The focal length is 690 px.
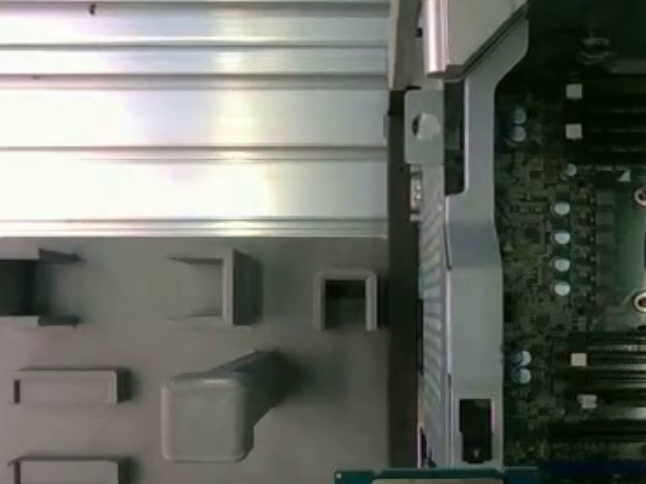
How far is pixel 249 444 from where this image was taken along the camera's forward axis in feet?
0.79

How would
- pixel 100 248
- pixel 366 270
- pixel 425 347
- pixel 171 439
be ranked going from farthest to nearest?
pixel 100 248 → pixel 366 270 → pixel 425 347 → pixel 171 439

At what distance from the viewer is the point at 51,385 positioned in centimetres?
37.1

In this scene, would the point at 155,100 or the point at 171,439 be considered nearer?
the point at 171,439

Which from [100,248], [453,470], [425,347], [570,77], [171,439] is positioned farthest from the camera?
[100,248]

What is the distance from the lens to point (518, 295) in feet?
1.15

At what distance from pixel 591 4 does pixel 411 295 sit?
161 millimetres

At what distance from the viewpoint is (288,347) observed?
370mm

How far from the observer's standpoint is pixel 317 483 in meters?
0.36

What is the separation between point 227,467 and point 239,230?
128 mm

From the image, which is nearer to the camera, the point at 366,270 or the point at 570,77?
the point at 366,270

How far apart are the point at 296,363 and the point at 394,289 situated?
6.6cm

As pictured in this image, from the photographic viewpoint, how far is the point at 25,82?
40.1 cm

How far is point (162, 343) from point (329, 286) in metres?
0.10

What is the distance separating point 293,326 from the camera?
1.217ft

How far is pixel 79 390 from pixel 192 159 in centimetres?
13.7

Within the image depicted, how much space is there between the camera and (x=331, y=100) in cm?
38.5

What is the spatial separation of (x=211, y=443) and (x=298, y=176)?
0.607 feet

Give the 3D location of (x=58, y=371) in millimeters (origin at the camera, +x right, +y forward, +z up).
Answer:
(-137, 370, -68)

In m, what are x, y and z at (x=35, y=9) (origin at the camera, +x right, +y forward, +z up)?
(-0.154, 0.403, 0.125)

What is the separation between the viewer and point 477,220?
0.22 m

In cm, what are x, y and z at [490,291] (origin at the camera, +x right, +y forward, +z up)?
(5.1, 20.4, -1.5)

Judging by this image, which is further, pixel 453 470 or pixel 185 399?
pixel 185 399
